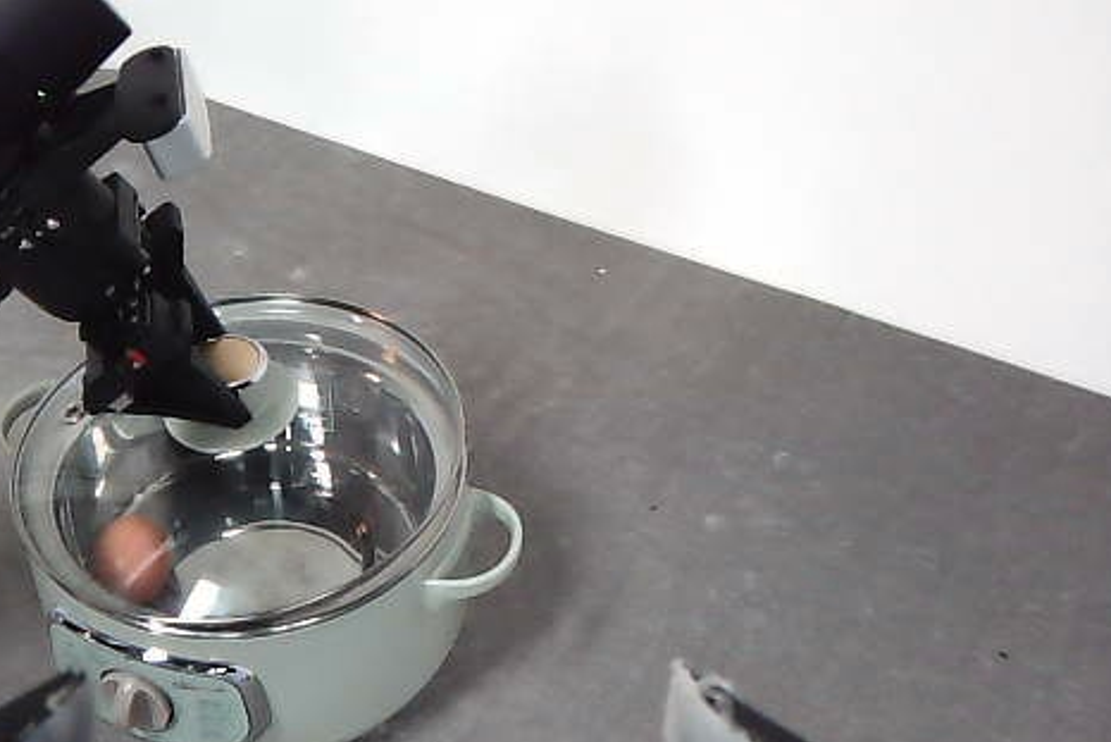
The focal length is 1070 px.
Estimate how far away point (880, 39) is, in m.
0.744
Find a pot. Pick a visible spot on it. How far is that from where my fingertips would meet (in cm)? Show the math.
Where the fingertips would meet: at (399, 698), depth ≈ 13.4 cm
Pot: at (320, 523), depth ≈ 67.5 cm
Forward = object depth − fingertip depth = 67.5 − 13.4 = 54.1 cm
Right of the fingertips ≈ -5.0 cm
Down from the fingertips ≈ -0.5 cm
Total distance = √(forward² + right² + down²) = √(54.1² + (-5.0)² + (-0.5)²) = 54.3 cm
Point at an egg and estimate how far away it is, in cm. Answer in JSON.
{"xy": [134, 554], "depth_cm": 58.8}
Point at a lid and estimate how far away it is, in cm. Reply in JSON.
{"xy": [172, 528], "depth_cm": 63.9}
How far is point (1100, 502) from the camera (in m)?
0.724
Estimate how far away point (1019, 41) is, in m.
0.698
